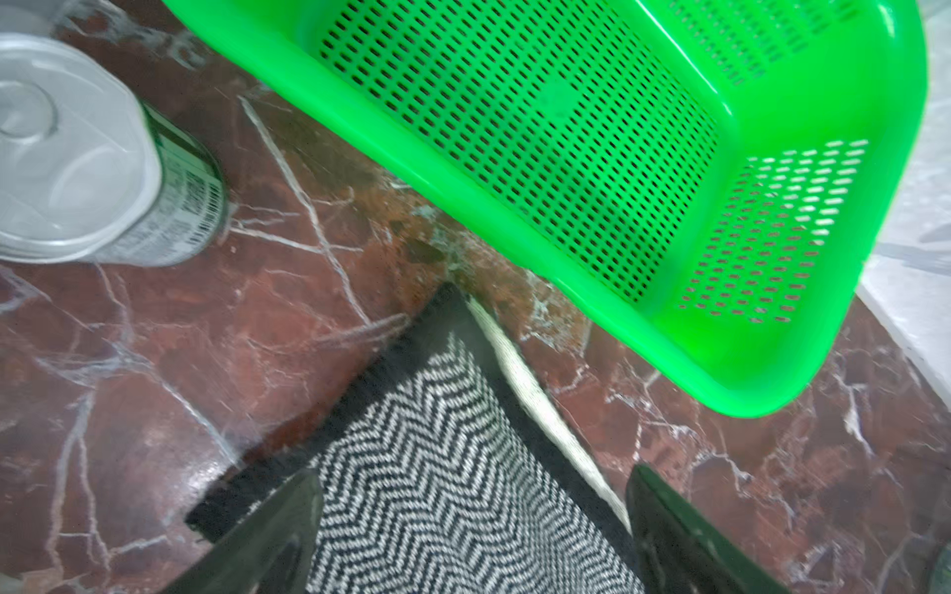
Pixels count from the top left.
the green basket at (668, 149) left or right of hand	Right.
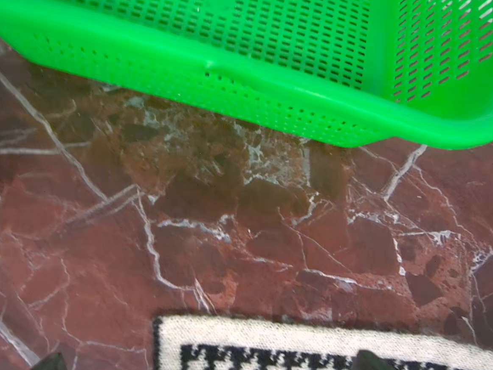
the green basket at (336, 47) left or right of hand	Right.
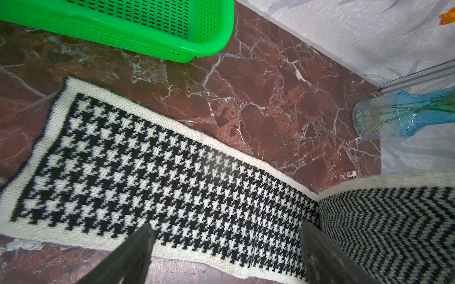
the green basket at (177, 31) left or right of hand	Left.
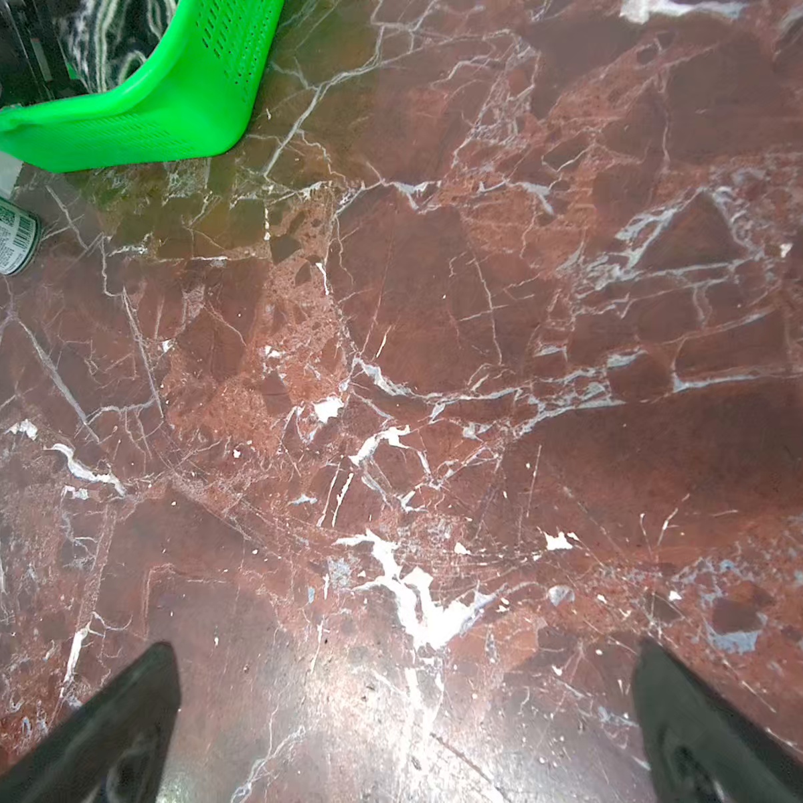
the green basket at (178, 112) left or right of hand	Left.
